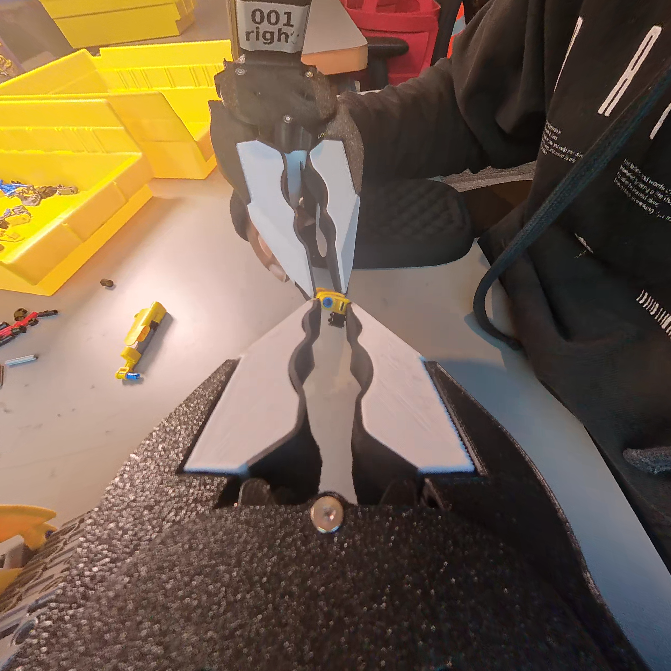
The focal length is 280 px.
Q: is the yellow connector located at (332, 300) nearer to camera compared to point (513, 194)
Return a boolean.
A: true
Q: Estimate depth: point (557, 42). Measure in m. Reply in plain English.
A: The depth of point (557, 42) is 0.205 m.
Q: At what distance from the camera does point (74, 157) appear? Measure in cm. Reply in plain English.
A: The distance between the lens and point (74, 157) is 36.2 cm.
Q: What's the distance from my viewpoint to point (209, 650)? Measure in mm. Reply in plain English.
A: Along the camera's viewing axis, point (209, 650) is 38 mm out.
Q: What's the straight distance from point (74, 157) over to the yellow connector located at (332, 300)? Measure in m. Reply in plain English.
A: Point (74, 157) and the yellow connector located at (332, 300) are 0.452 m apart.
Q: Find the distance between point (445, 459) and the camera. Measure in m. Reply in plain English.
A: Measured from the camera, point (445, 459) is 0.066 m away.
